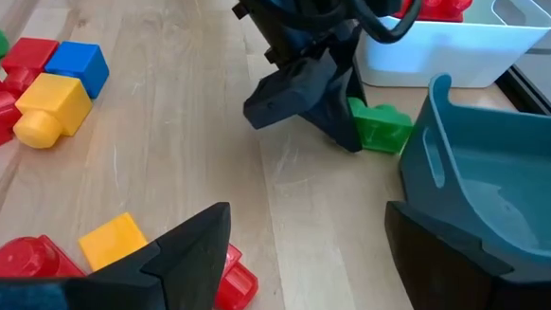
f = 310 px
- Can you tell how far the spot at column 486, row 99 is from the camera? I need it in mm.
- I'd estimate 350mm.
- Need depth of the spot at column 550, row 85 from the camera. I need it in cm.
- The camera is 192.5cm from the spot at column 550, row 85.
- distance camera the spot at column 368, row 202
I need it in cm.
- Approximately 25.0cm.
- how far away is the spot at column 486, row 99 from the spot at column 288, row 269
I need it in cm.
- Roughly 30.7cm in a straight line.
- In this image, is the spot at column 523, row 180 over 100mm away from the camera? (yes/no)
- yes
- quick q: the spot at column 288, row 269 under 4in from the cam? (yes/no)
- no
